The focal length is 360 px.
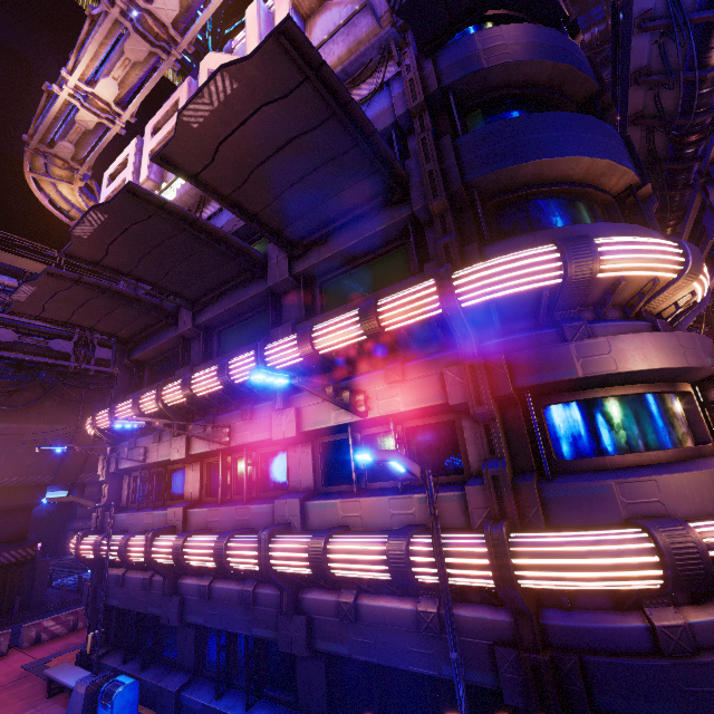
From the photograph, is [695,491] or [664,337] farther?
[664,337]

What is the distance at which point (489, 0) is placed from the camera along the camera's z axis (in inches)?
317

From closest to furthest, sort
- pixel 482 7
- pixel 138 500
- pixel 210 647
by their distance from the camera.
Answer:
pixel 482 7, pixel 210 647, pixel 138 500

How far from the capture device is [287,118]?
7.07 m

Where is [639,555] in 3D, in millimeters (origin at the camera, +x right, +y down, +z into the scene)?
(3800, 2661, 4797)

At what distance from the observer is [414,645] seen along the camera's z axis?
21.7 ft

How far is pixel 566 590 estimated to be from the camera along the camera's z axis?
567 centimetres

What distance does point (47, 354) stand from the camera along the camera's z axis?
21578 mm

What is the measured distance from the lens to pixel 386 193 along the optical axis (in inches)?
355

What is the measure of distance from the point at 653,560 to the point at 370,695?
6450 millimetres

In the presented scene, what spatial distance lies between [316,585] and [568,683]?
5.08m

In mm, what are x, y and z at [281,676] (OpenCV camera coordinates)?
(-1885, 8002, 8938)

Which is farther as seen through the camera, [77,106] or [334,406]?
[77,106]

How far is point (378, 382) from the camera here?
323 inches

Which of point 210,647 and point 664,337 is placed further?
point 210,647

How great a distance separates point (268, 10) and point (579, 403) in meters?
15.7

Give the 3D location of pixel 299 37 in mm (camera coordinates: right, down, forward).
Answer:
(-927, -5159, 5762)

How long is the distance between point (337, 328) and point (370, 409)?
6.61 feet

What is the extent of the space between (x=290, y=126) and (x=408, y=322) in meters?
4.65

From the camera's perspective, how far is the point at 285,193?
29.1 feet

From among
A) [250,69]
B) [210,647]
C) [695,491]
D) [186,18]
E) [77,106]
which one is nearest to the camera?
[695,491]

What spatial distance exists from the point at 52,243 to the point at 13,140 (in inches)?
696

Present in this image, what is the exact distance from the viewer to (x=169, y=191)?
14289mm
